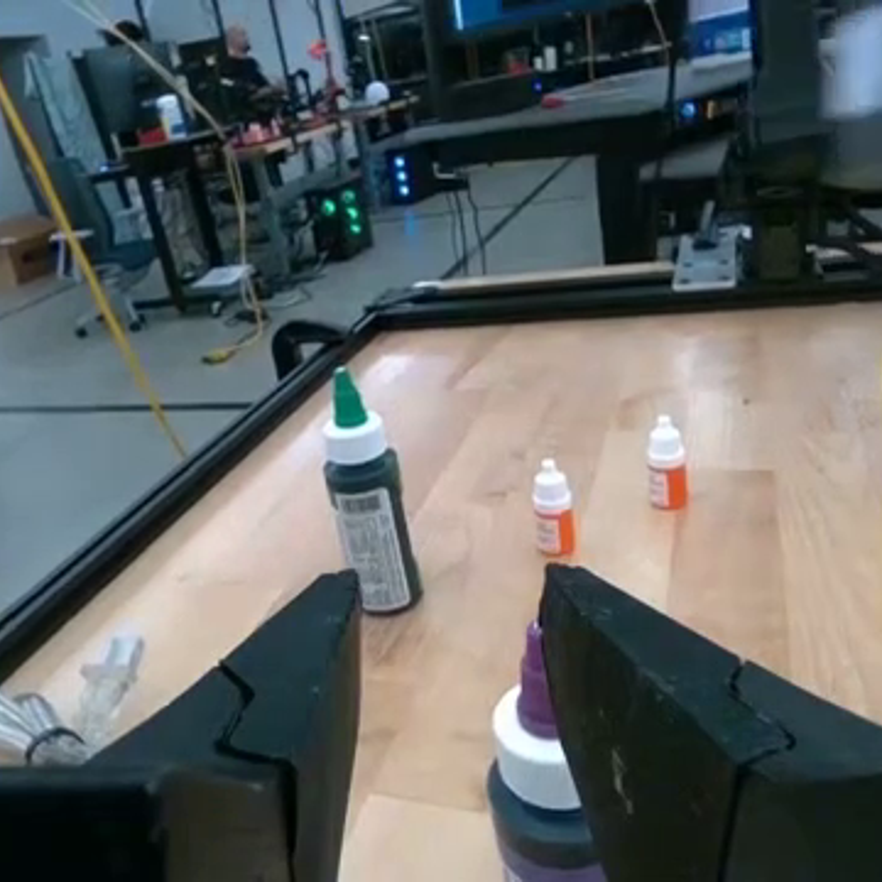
[request] From the camera's view, to catch the green-labelled bottle at column 361, row 461 before it topples sideways into the purple bottle at column 537, row 809, put the support on its right or left side? Answer in JSON.
[reply] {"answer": "right"}
[request] If this scene were split into depth-ordered layers for compositing, would the layer for the purple bottle at column 537, row 809 sit above the layer for the green-labelled bottle at column 361, row 461? Answer in JSON.
[reply] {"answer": "yes"}
[request] Which of the purple bottle at column 537, row 809 or the green-labelled bottle at column 361, row 461 sits with a smaller gap to the image's upper border? Answer in JSON.
[reply] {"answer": "the green-labelled bottle"}
[request] If the camera were centred on the green-labelled bottle at column 361, row 461 and should pan to centre the purple bottle at column 537, row 809, which pan direction would be an error, right or left? Answer in JSON.
[reply] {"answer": "left"}
